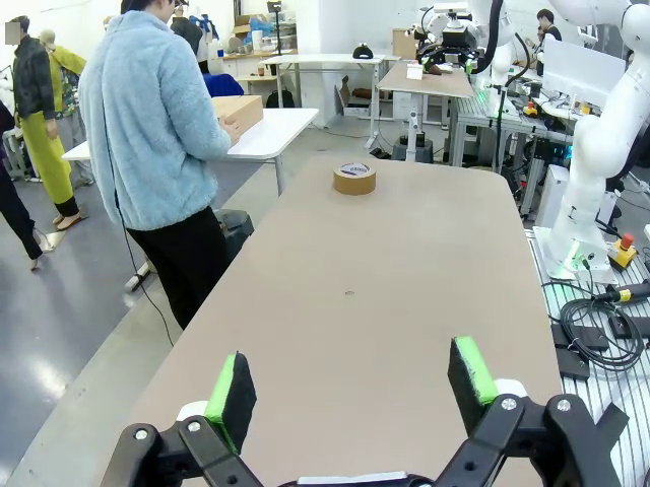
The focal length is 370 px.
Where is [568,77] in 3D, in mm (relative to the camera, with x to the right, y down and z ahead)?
(1598, -1112, 1829)

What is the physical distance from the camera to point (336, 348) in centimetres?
53.2

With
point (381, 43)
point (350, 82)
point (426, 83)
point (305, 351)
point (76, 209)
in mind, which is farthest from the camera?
point (350, 82)

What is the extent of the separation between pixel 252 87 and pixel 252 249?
3762mm

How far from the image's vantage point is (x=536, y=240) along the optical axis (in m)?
0.956

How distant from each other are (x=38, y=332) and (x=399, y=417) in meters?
2.180

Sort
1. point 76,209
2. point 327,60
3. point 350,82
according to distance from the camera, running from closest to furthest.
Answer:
point 76,209 → point 327,60 → point 350,82

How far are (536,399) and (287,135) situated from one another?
46.49 inches

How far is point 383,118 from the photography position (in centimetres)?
435.0

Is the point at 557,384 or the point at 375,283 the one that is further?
the point at 375,283

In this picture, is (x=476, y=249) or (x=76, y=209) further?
(x=76, y=209)

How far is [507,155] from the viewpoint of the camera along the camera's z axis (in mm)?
2784

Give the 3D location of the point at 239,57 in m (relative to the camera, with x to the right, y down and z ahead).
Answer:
(-1.034, -2.362, 4.052)

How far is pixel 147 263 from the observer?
2.108m

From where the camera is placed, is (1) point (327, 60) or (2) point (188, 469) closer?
(2) point (188, 469)

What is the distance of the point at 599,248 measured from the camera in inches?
31.43

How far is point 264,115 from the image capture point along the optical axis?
5.153ft

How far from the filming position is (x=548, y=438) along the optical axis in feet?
0.261

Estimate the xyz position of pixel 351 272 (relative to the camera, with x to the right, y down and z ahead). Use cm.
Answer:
(5.3, 4.4, 66.8)

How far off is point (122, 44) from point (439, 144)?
11.087 ft

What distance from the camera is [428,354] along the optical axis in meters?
0.512

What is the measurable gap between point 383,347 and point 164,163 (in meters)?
0.674

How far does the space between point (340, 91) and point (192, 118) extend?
147.76 inches
